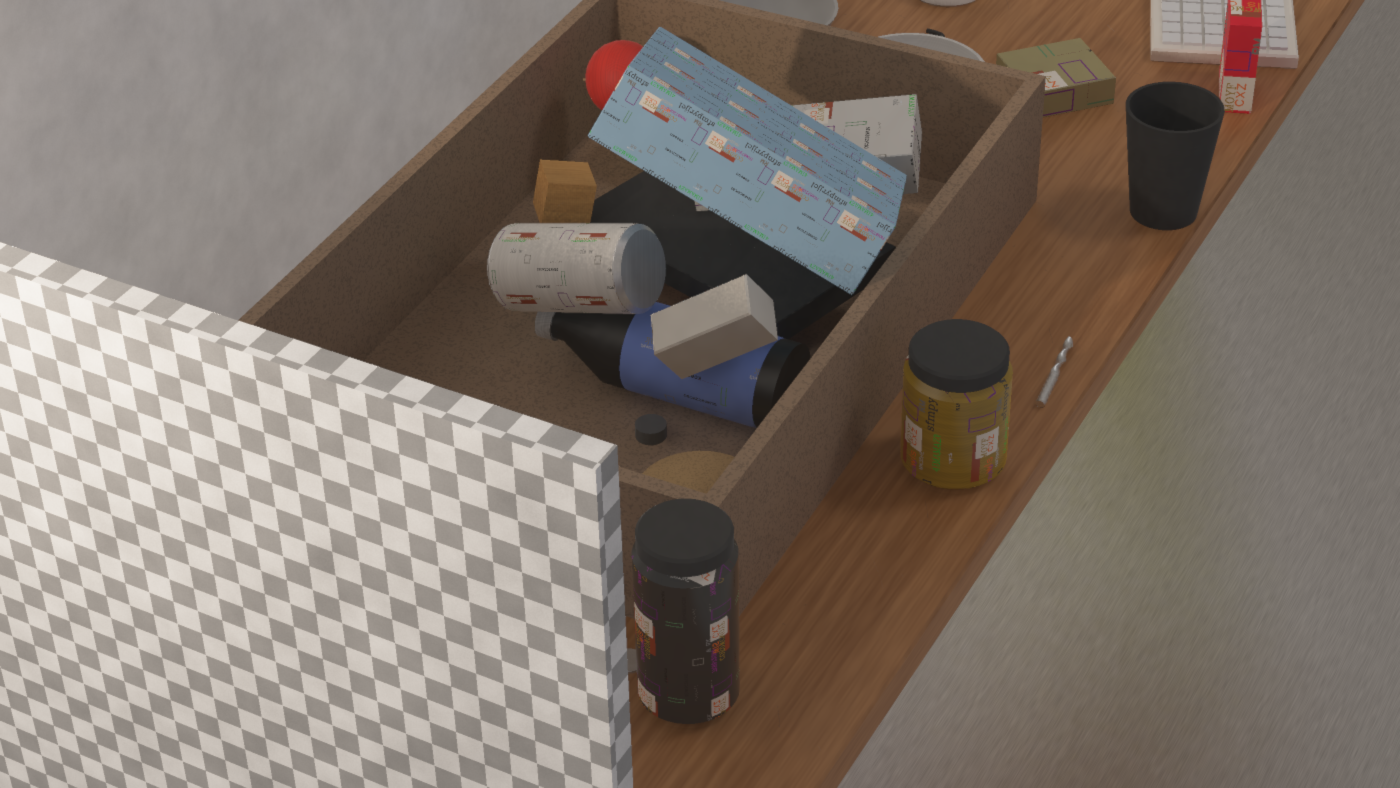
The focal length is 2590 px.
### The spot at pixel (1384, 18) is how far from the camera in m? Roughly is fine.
3.9 meters

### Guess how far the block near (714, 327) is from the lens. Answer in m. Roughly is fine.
1.8 meters

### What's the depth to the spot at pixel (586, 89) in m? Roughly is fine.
2.2 meters

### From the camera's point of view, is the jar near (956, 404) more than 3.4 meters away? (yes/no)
no

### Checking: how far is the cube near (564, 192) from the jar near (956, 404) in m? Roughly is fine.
0.4 meters

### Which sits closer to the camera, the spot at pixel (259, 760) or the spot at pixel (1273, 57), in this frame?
the spot at pixel (259, 760)

